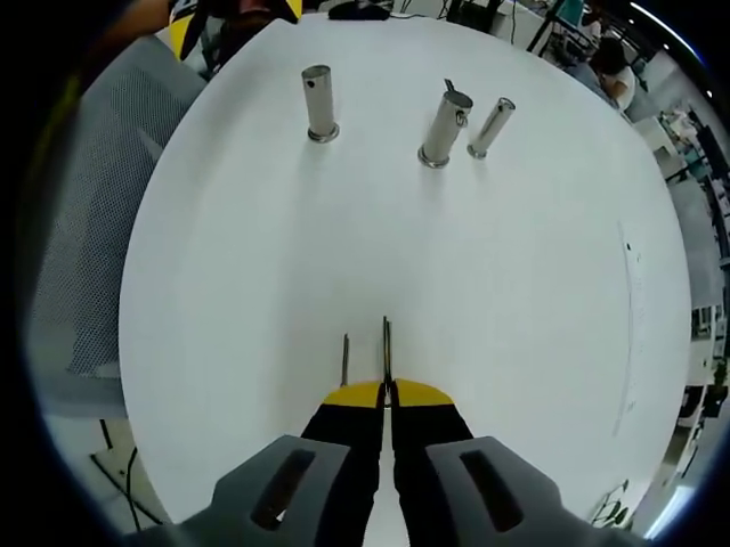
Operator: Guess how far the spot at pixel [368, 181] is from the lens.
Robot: ~6.6in.
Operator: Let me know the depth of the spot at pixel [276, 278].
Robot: ~5.9in.
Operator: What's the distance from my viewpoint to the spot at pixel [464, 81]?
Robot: ~8.3in.
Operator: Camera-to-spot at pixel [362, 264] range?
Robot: ~6.1in.
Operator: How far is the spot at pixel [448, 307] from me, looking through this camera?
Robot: ~6.1in.
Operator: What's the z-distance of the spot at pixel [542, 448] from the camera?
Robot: ~5.4in.
